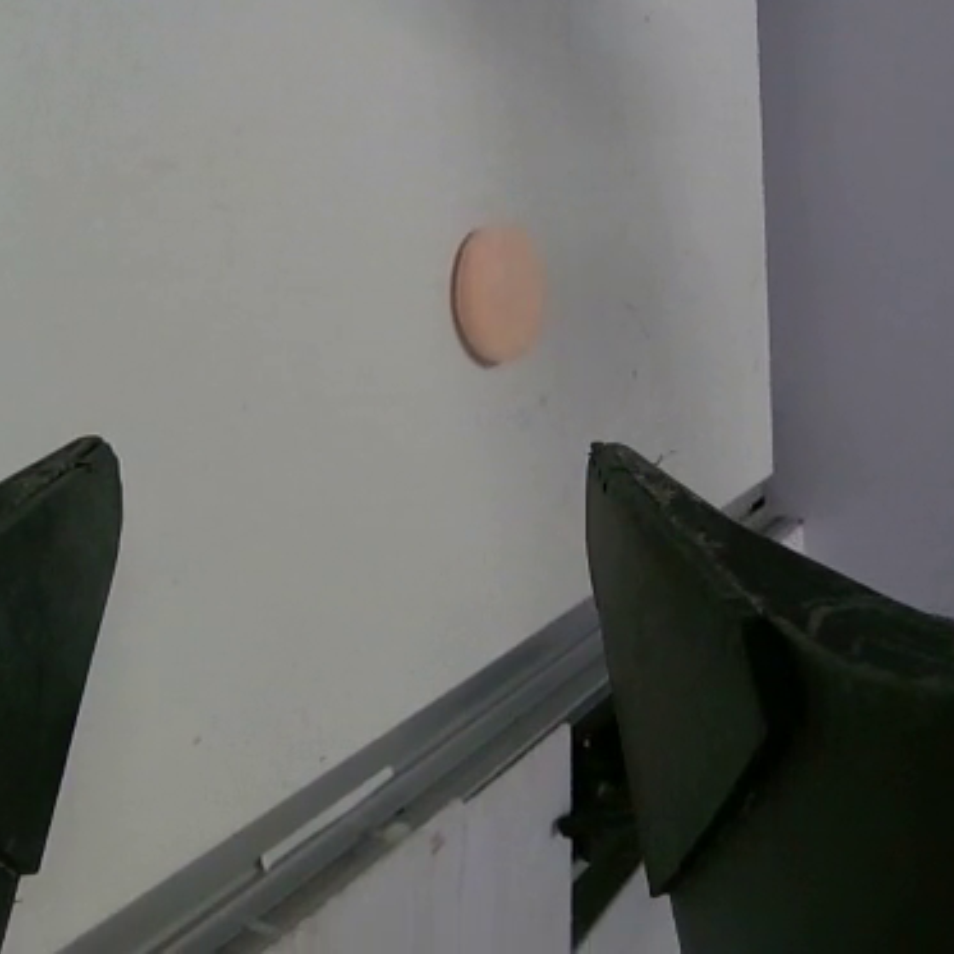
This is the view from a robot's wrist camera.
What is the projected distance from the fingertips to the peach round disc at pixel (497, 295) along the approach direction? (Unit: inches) ~8.1 in
